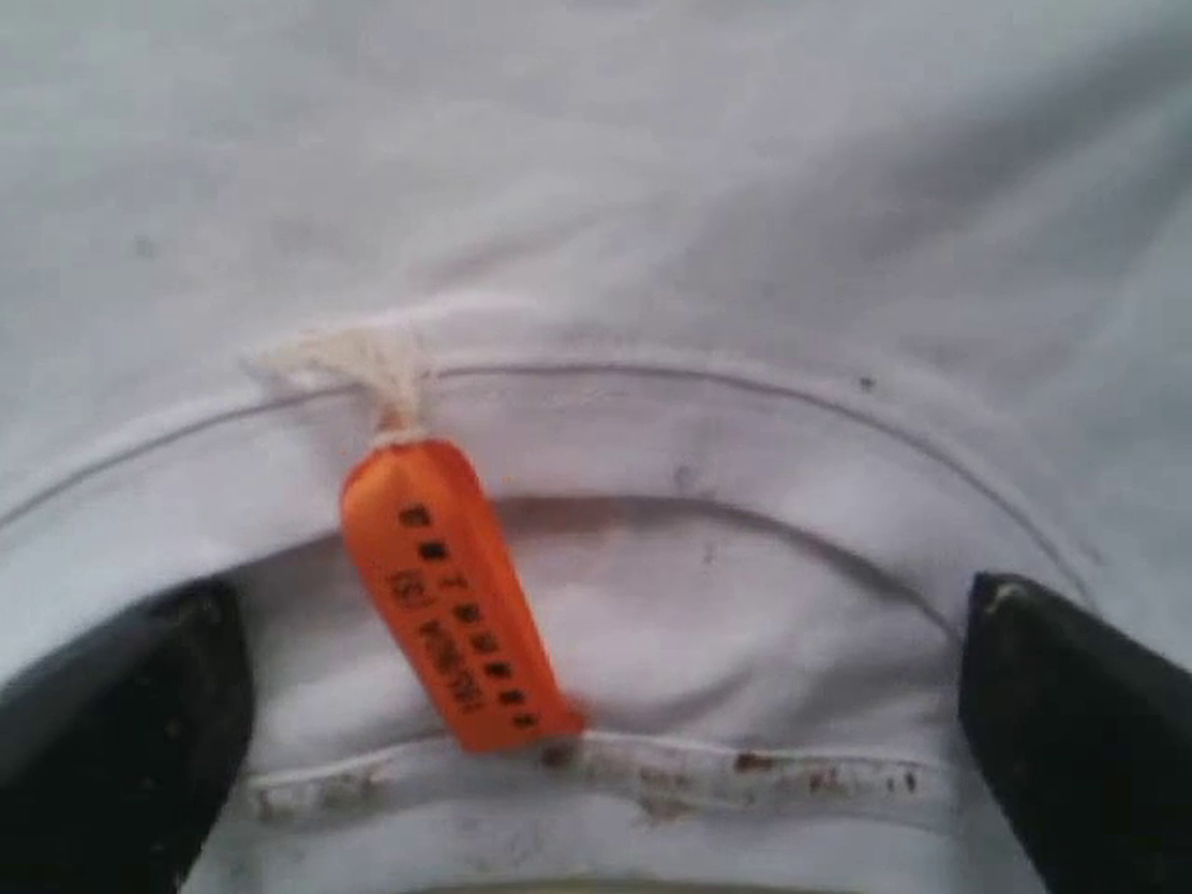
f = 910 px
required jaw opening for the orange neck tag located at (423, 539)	0.6in.
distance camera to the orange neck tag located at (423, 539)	3.8in.
